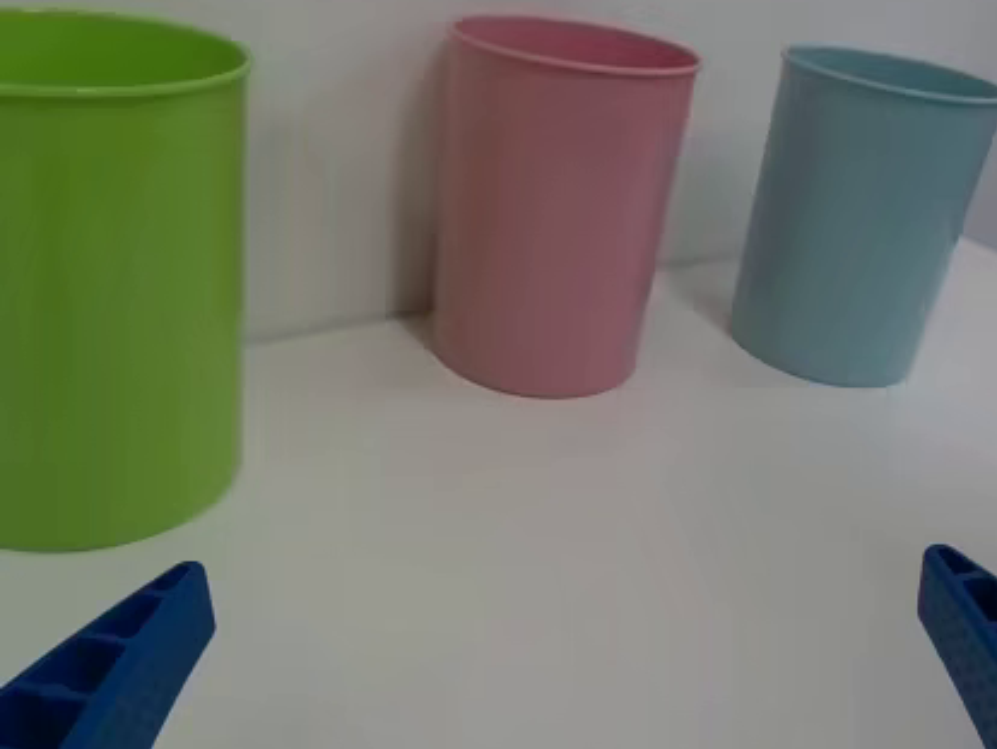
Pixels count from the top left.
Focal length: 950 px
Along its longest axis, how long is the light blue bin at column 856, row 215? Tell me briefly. It comes to about 26.7 centimetres.
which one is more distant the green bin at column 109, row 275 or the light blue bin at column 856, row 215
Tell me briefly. The light blue bin is further.
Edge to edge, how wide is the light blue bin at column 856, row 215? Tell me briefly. The light blue bin at column 856, row 215: about 14.5 centimetres.
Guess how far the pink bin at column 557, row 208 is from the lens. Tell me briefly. Close to 56.3 centimetres.
